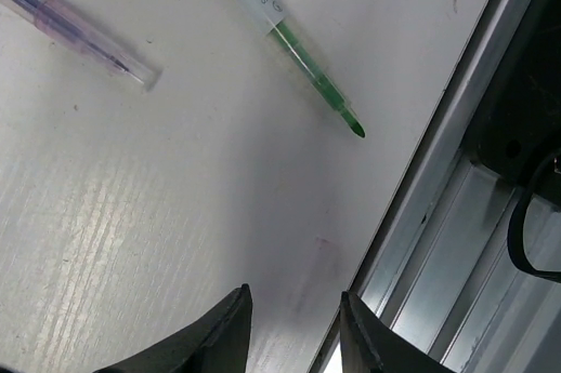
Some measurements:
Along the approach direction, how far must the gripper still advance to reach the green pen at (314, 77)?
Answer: approximately 0.05m
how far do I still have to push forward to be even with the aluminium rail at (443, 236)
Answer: approximately 0.03m
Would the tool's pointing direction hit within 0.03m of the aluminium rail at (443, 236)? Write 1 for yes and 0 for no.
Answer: 0
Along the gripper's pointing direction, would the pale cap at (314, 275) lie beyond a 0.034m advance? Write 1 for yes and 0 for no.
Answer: 0
